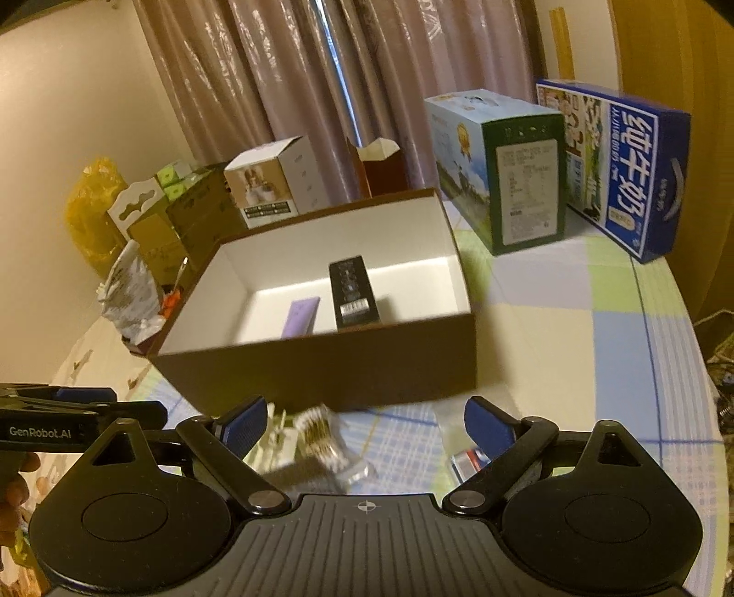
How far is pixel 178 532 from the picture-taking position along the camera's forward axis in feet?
0.141

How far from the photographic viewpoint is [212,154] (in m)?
1.706

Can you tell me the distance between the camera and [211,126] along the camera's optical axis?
5.178 ft

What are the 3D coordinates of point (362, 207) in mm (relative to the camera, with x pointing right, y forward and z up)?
(-6, 457, 152)

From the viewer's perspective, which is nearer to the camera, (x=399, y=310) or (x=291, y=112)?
(x=399, y=310)

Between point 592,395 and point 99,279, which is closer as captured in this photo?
point 592,395

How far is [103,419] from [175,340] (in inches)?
10.36

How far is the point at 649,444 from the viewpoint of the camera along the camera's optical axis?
0.746 feet

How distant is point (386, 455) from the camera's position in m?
0.316

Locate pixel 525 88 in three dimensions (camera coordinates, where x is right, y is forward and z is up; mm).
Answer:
(608, 997, 879)

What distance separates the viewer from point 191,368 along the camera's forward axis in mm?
327

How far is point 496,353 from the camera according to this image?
0.363 metres

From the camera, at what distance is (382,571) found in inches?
1.60

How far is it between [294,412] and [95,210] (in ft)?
4.800

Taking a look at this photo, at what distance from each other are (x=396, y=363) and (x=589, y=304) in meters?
0.270

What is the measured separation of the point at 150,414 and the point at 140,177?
6.271 feet

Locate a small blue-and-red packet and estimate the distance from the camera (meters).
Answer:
(466, 459), 0.262 meters

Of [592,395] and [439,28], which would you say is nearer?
[592,395]
